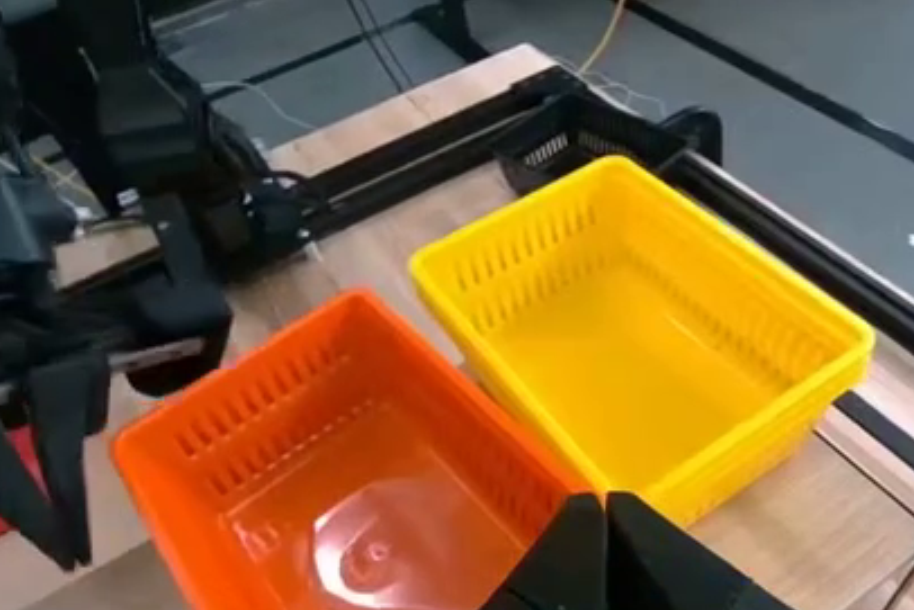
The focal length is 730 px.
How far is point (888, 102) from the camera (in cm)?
227.1
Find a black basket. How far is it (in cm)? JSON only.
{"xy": [577, 129], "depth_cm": 73.3}
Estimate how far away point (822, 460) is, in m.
0.309
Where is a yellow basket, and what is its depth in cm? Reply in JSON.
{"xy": [642, 332], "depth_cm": 34.8}
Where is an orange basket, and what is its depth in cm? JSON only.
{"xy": [347, 494], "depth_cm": 31.2}
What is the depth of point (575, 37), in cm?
283.3
